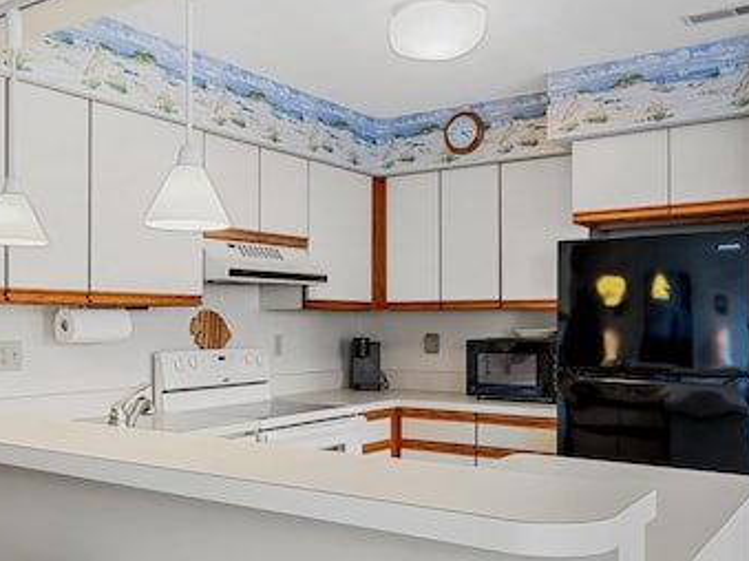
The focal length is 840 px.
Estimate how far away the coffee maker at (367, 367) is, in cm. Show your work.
Edge pixels: (367, 337), (367, 391)
Real span ~ 30.9 cm
Span in pixels = 391 - 337 = 54 px
Distance = focal length * real span / span in pixels = 840 * 30.9 / 54 = 480.7 cm
